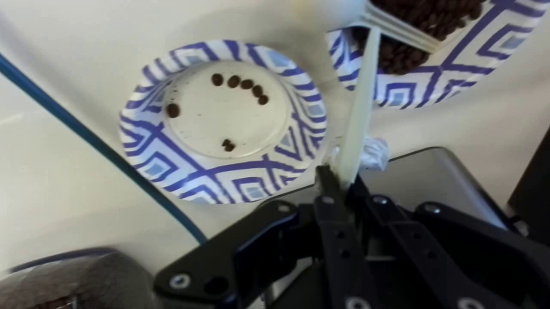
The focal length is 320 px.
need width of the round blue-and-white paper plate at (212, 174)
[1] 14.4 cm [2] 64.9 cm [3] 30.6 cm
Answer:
1
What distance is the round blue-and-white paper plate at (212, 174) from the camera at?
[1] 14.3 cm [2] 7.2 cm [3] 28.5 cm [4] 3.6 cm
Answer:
3
